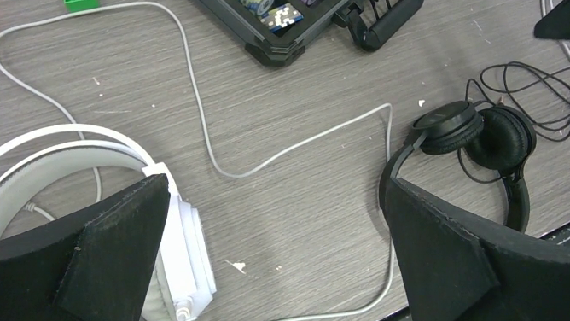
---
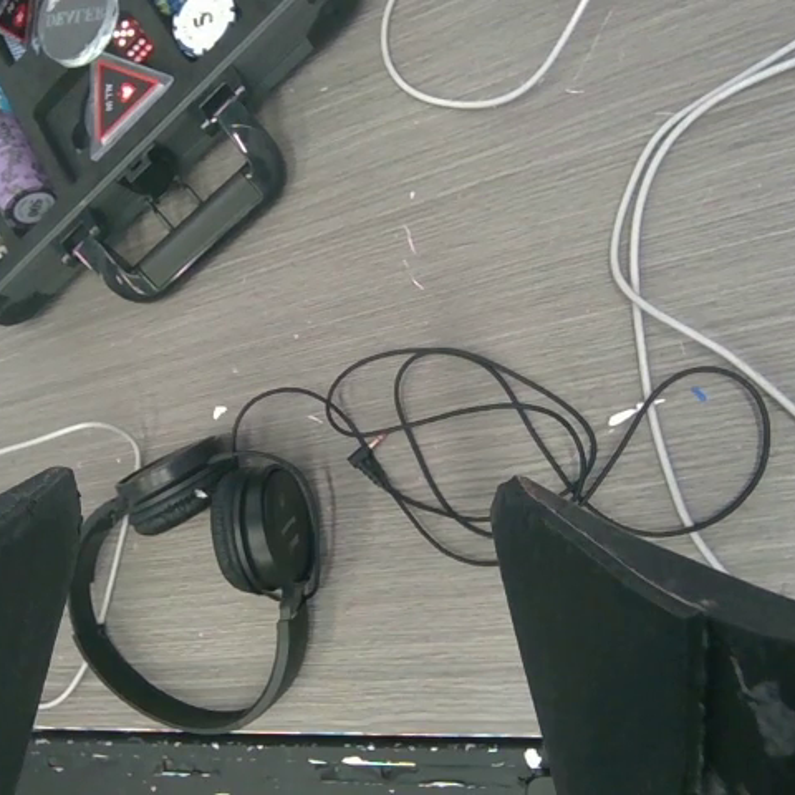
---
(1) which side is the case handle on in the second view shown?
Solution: Left
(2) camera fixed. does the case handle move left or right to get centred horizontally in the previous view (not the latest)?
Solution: Left
